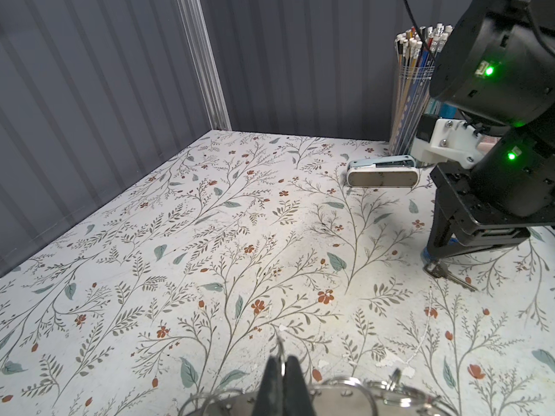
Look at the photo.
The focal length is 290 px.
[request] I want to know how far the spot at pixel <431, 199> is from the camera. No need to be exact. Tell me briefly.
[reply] Roughly 16 inches from the viewpoint.
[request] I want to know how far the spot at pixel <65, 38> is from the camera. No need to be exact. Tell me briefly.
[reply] Roughly 19 inches from the viewpoint.
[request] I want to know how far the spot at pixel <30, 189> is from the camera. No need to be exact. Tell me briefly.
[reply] Roughly 19 inches from the viewpoint.
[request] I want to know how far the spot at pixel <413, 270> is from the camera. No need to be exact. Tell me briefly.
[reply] Roughly 13 inches from the viewpoint.
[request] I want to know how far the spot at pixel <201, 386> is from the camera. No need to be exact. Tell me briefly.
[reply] Roughly 10 inches from the viewpoint.
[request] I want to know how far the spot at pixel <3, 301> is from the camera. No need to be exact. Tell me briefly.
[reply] Roughly 15 inches from the viewpoint.
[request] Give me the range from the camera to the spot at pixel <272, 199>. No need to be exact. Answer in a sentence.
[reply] The camera is 19 inches from the spot at pixel <272, 199>.
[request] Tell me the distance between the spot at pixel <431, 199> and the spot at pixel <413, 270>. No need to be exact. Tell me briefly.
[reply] Just about 5 inches.
